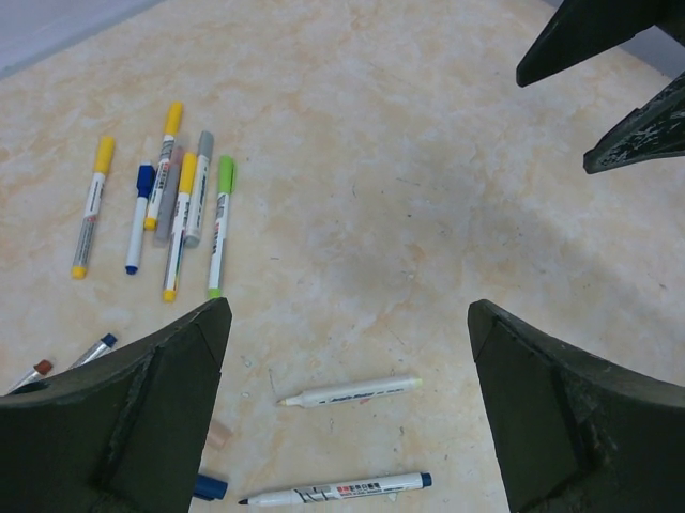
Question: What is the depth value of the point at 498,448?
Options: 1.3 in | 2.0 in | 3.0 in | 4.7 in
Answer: 4.7 in

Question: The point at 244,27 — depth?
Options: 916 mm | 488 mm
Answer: 488 mm

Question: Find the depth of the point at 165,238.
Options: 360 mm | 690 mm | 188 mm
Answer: 360 mm

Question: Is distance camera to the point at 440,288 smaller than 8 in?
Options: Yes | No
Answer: No

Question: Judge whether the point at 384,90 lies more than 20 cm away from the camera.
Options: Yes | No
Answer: Yes

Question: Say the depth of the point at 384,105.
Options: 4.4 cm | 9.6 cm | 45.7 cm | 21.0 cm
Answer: 45.7 cm

